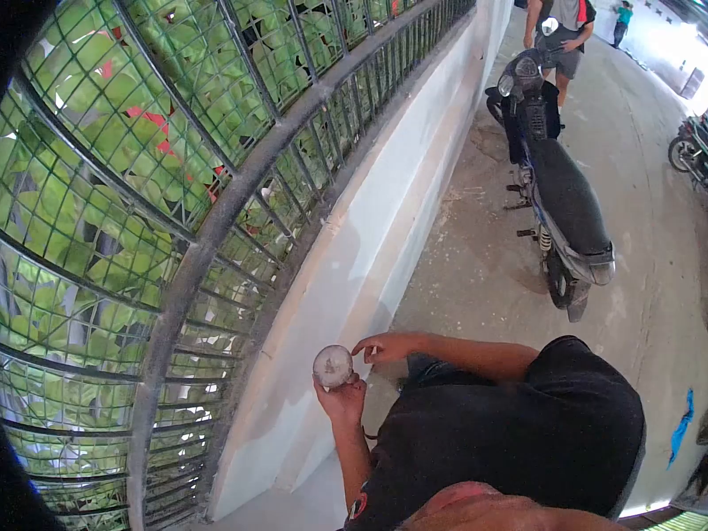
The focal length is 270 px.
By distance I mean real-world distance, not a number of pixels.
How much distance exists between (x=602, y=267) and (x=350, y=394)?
3.188 feet

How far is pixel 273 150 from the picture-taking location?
1.215ft

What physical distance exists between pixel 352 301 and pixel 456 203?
3.841 ft

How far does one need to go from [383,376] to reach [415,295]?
0.512 m

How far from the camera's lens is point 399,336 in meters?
0.560

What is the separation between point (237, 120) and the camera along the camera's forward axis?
1.041 feet

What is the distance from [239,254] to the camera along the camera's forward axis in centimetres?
45.8

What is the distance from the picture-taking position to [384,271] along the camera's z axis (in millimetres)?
973

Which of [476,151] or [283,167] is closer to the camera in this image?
[283,167]

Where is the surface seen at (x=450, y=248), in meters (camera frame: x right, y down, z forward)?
(0.597, -0.107, 1.612)

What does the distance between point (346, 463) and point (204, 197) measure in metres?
0.540

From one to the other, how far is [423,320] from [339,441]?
44.99 inches

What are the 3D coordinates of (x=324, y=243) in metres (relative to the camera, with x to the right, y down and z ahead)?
(-0.067, -0.050, 0.616)

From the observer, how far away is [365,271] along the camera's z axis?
0.932 meters

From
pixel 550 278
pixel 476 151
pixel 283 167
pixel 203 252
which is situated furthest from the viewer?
pixel 476 151

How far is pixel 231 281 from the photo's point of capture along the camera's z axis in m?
0.470

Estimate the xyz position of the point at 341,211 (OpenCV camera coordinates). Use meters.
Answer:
(-0.032, -0.128, 0.638)

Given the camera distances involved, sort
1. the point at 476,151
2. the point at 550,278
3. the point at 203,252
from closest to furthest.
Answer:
the point at 203,252 < the point at 550,278 < the point at 476,151

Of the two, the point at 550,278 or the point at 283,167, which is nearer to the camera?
the point at 283,167

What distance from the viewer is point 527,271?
4.727ft

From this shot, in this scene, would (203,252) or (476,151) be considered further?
(476,151)

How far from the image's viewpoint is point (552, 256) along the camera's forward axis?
3.793 feet

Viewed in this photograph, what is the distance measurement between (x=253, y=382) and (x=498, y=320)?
1370mm
